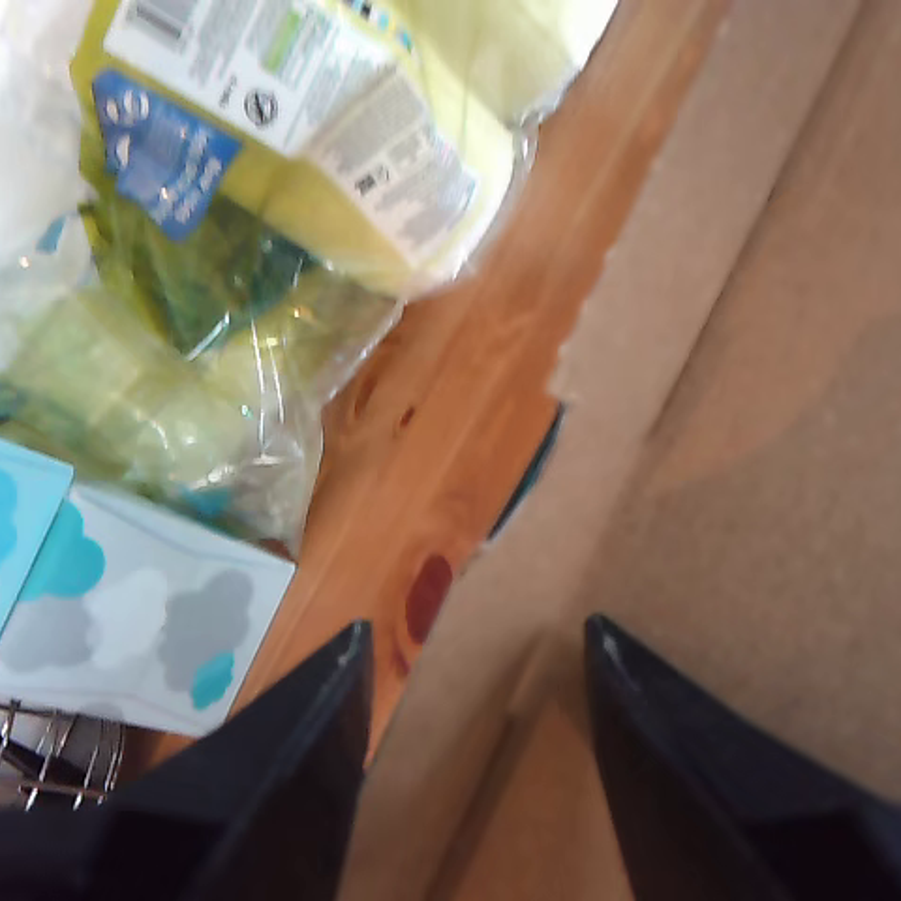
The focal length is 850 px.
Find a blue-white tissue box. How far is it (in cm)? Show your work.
Location: (143, 614)
Edges: (29, 580), (243, 676)
Span in pixels = √((243 - 29)² + (676 - 580)²) = 235 px
Real span ≈ 11.8 cm
Distance = focal length · real span / span in pixels = 850 · 11.8 / 235 = 42.7 cm
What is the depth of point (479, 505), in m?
0.364
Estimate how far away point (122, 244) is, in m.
0.376
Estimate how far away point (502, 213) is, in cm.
43.3
